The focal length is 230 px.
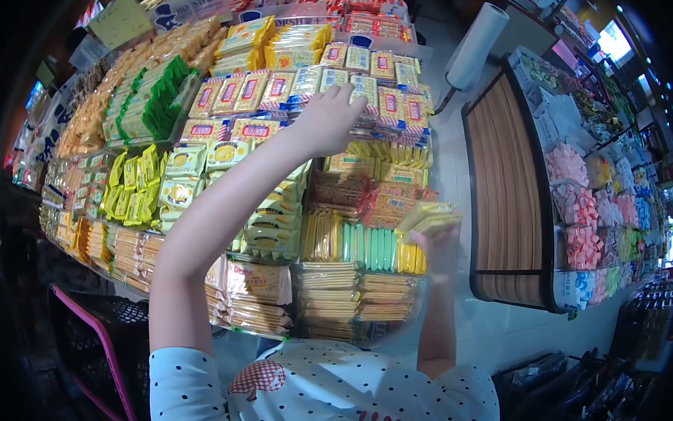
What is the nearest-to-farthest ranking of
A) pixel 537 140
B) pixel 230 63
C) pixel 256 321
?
pixel 256 321
pixel 230 63
pixel 537 140

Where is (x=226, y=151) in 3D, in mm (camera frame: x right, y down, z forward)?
(-198, -108, 371)

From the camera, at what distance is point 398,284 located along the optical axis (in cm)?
50.0

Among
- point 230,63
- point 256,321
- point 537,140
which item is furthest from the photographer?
point 537,140

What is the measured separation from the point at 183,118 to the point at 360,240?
51.1 centimetres

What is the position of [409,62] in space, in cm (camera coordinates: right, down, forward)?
(21.4, -45.1, 56.3)

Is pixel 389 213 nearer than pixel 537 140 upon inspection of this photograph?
Yes

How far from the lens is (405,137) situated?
47.6cm

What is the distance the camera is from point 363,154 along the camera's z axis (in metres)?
0.557

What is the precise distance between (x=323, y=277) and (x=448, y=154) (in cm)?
154.1

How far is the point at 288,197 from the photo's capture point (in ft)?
1.243

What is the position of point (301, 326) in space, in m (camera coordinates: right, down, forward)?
(-0.083, 0.270, 0.484)

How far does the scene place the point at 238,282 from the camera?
0.403 meters

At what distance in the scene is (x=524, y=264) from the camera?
0.877 meters

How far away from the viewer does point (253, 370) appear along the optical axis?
0.210 meters

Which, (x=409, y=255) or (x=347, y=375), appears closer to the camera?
(x=347, y=375)

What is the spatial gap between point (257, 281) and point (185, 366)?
26.3 centimetres

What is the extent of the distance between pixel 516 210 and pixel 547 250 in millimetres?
339

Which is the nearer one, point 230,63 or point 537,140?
point 230,63

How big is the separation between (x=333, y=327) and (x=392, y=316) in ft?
0.464

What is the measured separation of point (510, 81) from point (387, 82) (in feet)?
4.257

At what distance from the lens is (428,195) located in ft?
1.681

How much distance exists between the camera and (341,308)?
453 millimetres
